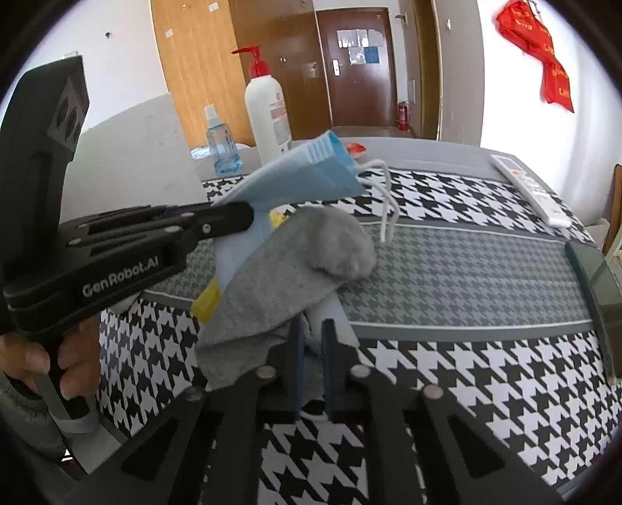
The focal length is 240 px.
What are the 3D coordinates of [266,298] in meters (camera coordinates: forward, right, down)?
(0.123, -0.024, 0.018)

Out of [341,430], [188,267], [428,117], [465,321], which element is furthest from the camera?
[428,117]

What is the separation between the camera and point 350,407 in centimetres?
6.5

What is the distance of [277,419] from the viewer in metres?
0.065

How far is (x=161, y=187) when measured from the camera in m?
0.182

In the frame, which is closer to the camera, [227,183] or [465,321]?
[465,321]

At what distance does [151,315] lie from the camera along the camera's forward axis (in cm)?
17.1

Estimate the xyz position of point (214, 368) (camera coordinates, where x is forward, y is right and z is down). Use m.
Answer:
(0.111, -0.051, 0.055)

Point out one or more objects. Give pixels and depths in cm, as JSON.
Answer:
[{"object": "houndstooth cloth", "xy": [486, 272], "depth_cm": 15.1}, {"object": "brown door", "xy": [359, 66], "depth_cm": 249.2}]

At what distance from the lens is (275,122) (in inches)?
11.02

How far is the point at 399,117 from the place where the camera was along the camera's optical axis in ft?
9.221

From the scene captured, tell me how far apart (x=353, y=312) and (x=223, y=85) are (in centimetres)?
150.4

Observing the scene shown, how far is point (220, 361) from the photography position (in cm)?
11.3

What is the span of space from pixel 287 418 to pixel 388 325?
0.093 m

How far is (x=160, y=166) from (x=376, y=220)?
211 millimetres

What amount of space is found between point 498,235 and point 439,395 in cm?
19.4

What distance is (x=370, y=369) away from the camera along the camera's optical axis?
7.8 centimetres

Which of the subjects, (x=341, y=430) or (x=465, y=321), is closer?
(x=341, y=430)
